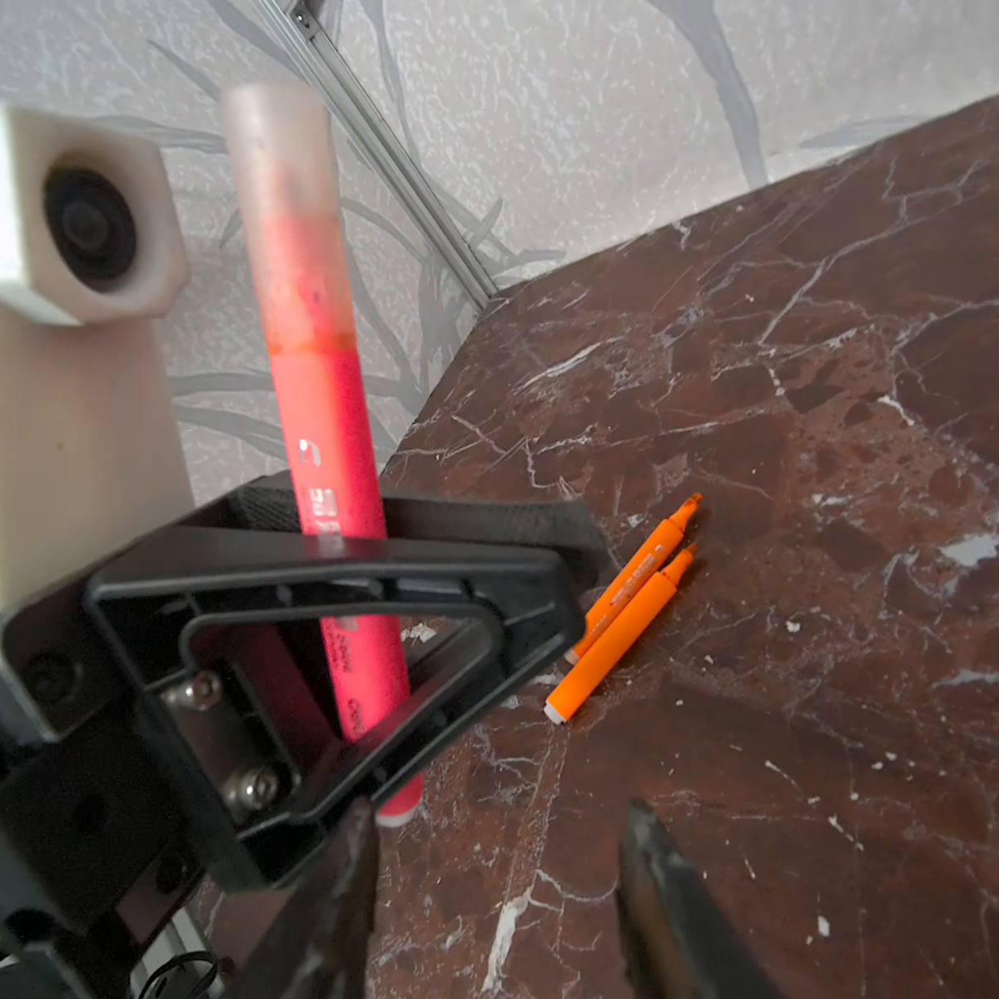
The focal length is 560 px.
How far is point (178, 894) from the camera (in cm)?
10.5
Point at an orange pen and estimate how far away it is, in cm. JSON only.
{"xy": [603, 657], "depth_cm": 31.2}
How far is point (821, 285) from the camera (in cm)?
39.8
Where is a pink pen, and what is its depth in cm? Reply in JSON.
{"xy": [275, 119], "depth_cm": 8.3}
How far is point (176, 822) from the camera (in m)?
0.104
